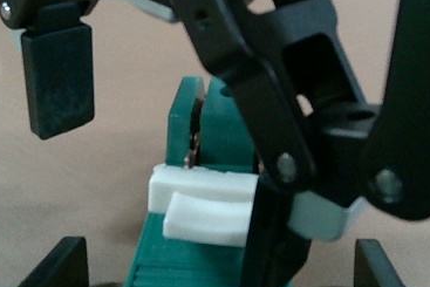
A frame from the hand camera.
Check the distance from my fingertips to the white lever located at (204, 201). In inches, please. Roughly is fine.
approx. 2 inches

